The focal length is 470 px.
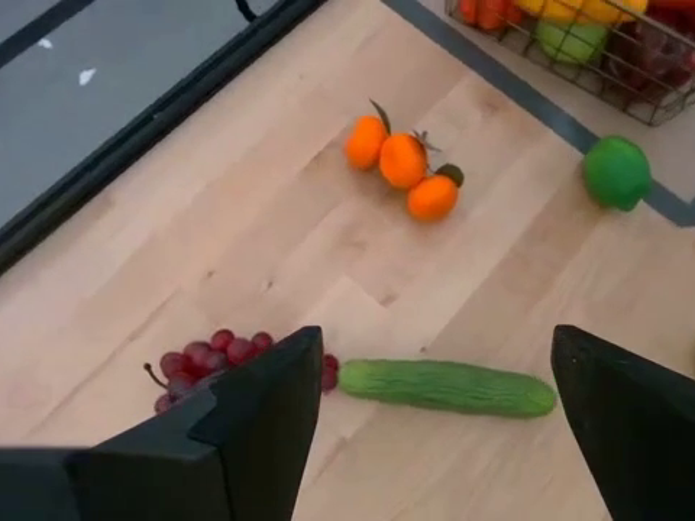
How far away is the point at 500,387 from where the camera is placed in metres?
0.338

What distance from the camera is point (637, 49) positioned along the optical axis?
38.6 centimetres

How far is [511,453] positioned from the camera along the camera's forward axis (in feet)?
1.167

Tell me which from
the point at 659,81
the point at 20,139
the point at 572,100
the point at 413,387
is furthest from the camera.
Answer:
the point at 20,139

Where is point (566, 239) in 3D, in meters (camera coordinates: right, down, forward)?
(0.197, -0.019, 0.402)

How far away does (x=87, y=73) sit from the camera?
1.455 metres

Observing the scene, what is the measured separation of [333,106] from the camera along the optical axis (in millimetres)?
445

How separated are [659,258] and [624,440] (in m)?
0.399

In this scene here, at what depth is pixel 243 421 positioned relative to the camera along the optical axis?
0.066 m

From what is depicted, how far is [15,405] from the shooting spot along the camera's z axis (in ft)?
1.246

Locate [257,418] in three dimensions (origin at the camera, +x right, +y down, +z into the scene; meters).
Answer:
(-0.013, 0.023, 0.069)

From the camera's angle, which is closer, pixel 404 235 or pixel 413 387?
pixel 413 387

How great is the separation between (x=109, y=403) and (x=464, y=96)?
15.94 inches

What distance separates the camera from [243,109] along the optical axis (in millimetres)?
445

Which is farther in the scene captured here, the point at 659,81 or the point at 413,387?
the point at 659,81

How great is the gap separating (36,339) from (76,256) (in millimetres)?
71

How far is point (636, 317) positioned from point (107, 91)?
151.5 cm

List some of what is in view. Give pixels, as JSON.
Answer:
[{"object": "purple grapes", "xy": [225, 359]}]
